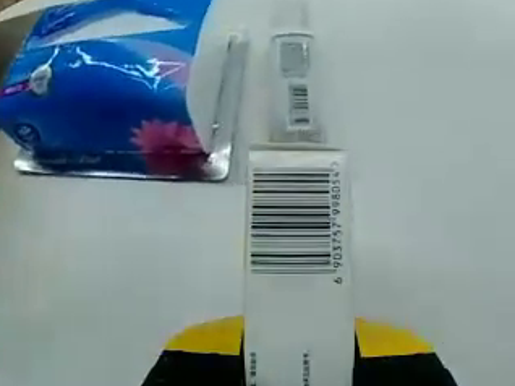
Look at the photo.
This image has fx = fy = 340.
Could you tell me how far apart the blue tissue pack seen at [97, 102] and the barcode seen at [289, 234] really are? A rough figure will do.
12 cm
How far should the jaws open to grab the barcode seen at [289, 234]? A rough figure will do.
2 cm
